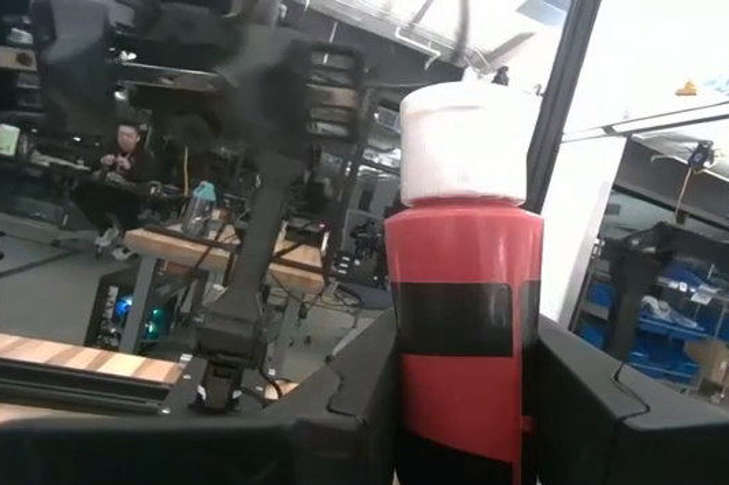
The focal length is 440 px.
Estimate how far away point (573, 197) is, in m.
3.947
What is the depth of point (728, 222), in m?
4.750
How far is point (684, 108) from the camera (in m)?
2.714
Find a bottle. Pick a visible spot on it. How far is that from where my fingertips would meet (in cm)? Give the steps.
Where the fingertips would meet: pixel (465, 327), depth ≈ 11.0 cm
Bottle: pixel (462, 239), depth ≈ 8.1 cm
Forward = object depth - fingertip depth = 8.1 - 11.0 = -2.9 cm
Right of the fingertips ≈ -0.3 cm
Down from the fingertips ≈ -2.1 cm
Distance = sqrt(forward^2 + right^2 + down^2) = sqrt((-2.9)^2 + (-0.3)^2 + (-2.1)^2) = 3.6 cm
